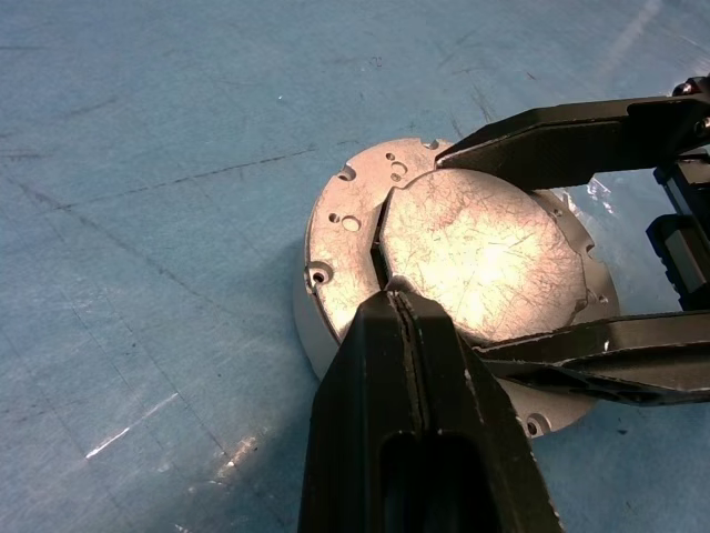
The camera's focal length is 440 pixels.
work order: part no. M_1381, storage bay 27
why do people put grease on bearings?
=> grease cuts down friction and wear so the bearing runs smoothly and lasts longer.
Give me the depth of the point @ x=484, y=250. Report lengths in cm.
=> The photo places the point @ x=484, y=250 at a depth of 11.6 centimetres.
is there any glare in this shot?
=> yes, on the metal and surface
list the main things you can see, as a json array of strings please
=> ["black gripper fingers", "round silver metal part", "scratched blue surface"]
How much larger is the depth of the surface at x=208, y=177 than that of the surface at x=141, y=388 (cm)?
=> Measured from the camera, the surface at x=208, y=177 sits behind the surface at x=141, y=388 by 4.3 centimetres.
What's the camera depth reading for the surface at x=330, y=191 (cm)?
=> Measured from the camera, the surface at x=330, y=191 is 12.3 centimetres away.
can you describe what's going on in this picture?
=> a black gripper with three visible fingers is positioned around a round, silvery metal part with holes near its rim. the part rests on a scuffed blue surface with scratches and a few shiny spots.
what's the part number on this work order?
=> the part number is M_1381.
